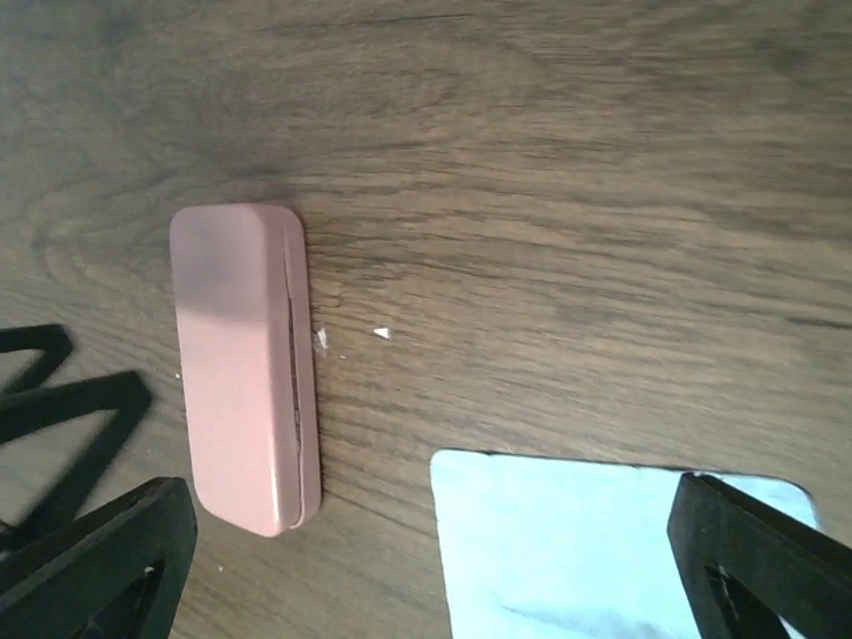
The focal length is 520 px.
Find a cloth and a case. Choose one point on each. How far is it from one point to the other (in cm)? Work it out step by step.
Cloth: at (599, 546), depth ≈ 20.0 cm
Case: at (240, 373), depth ≈ 24.7 cm
Offset in the image plane ≈ 16.8 cm
Depth offset = 24.7 − 20.0 = 4.7 cm
Distance = √(offset in the image plane² + depth offset²) = √(16.8² + 4.7²) = 17.4 cm
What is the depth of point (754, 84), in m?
0.153
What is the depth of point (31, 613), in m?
0.058
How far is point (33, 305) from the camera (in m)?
0.411
